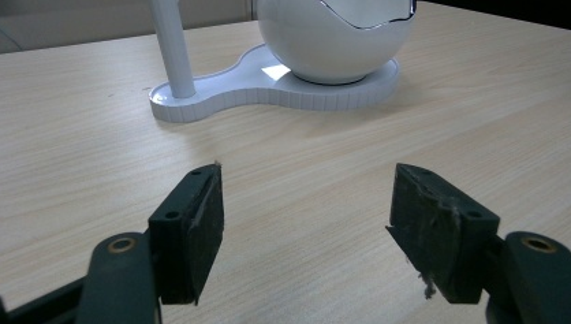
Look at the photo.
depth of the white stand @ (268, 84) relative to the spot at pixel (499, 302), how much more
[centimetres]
19.9 centimeters
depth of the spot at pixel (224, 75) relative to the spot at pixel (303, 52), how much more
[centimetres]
4.5 centimeters
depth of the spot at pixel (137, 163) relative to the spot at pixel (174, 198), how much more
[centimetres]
11.5 centimeters
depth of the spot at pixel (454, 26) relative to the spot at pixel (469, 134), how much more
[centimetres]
24.7 centimeters
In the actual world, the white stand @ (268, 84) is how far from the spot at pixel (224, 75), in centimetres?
4.5 centimeters
